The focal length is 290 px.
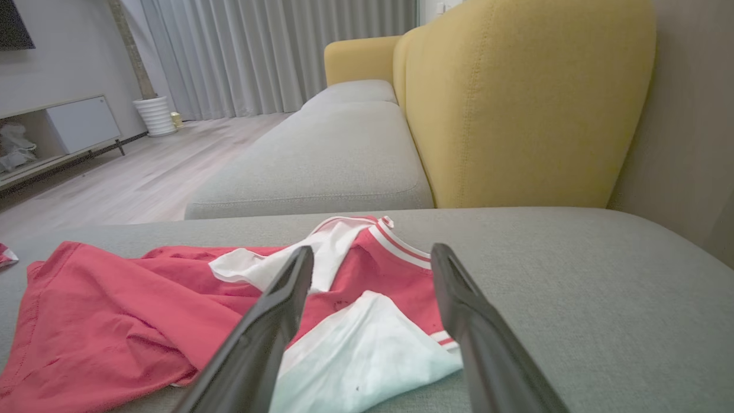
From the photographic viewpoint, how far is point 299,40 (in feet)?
11.354

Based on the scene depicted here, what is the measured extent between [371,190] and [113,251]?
43.3cm

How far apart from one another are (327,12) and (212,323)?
3.827 m

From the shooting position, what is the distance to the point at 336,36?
11.265ft

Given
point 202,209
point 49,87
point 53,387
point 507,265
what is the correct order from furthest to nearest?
1. point 49,87
2. point 202,209
3. point 507,265
4. point 53,387

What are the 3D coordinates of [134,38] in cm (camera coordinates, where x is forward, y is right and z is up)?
(318.4, -251.3, 182.3)

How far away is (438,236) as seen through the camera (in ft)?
1.184

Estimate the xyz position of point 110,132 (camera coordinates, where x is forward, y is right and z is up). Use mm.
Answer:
(2375, -2104, 606)

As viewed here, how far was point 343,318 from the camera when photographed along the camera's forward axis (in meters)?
0.225

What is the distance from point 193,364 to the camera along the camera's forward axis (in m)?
0.192

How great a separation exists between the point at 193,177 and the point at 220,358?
6.780ft

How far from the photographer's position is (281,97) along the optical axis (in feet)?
12.232

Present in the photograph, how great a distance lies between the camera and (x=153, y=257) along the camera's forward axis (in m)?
0.331

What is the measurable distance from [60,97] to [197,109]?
5.150ft

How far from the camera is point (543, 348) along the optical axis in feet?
0.697

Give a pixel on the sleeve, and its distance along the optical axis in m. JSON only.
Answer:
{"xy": [361, 355], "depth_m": 0.204}

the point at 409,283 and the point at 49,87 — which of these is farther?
the point at 49,87

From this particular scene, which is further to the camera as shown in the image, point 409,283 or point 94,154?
point 94,154
